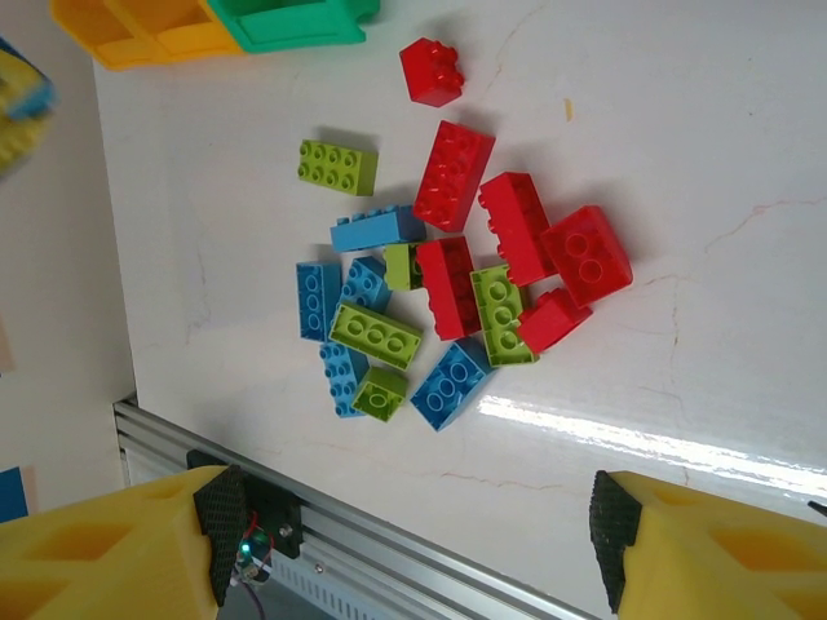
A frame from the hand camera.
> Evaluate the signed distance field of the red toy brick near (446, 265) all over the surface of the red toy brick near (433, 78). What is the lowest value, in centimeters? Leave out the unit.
8.2
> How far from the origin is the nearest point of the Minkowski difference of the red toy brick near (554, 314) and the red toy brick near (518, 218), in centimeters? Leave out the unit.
0.8
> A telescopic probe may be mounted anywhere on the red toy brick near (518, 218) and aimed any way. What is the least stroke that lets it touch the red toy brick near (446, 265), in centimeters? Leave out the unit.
3.5
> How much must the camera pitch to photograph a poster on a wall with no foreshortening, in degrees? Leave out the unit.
51
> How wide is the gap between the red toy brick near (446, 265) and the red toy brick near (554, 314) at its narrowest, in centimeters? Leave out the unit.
3.7
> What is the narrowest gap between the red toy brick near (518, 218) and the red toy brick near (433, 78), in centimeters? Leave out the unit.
6.4
